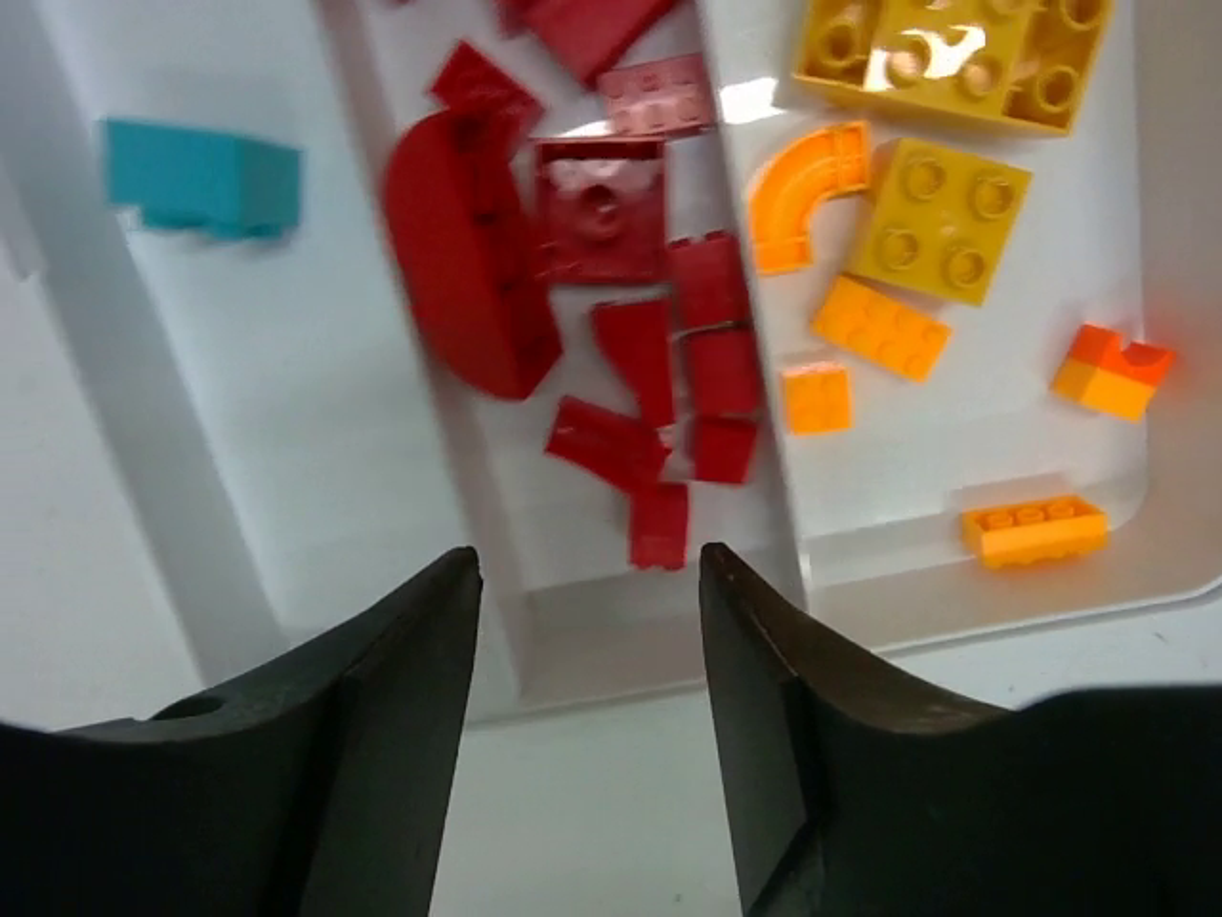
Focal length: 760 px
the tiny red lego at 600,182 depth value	172 millimetres
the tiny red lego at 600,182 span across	29 millimetres
